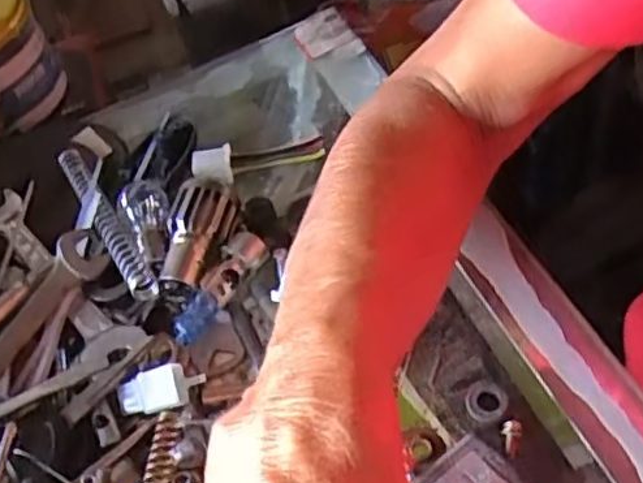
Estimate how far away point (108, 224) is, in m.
0.365
